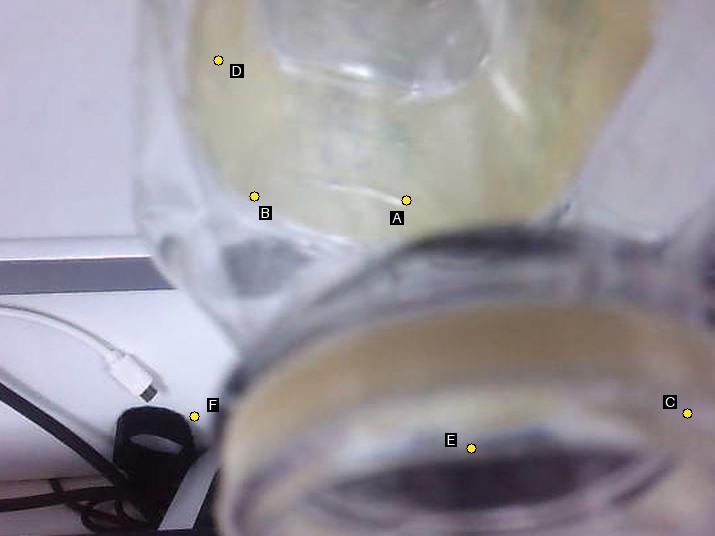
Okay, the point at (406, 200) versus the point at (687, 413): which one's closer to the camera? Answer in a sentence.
Of the point at (406, 200) and the point at (687, 413), the shallower in depth is the point at (406, 200).
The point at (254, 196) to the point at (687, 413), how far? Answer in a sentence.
The point at (254, 196) and the point at (687, 413) are 204 millimetres apart.
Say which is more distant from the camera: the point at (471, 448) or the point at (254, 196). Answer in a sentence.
Looking at the point at (471, 448) and the point at (254, 196), the one further back is the point at (471, 448).
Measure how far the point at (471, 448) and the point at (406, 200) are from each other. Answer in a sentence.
Between the point at (471, 448) and the point at (406, 200), the distance is 123 millimetres.
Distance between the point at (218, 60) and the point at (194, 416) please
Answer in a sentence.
Measured in 3D, the distance from the point at (218, 60) to the point at (194, 416) is 154 millimetres.
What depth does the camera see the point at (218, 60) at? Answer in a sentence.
The range from the camera to the point at (218, 60) is 178 millimetres.
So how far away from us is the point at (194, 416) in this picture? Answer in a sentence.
The camera is separated from the point at (194, 416) by 261 millimetres.
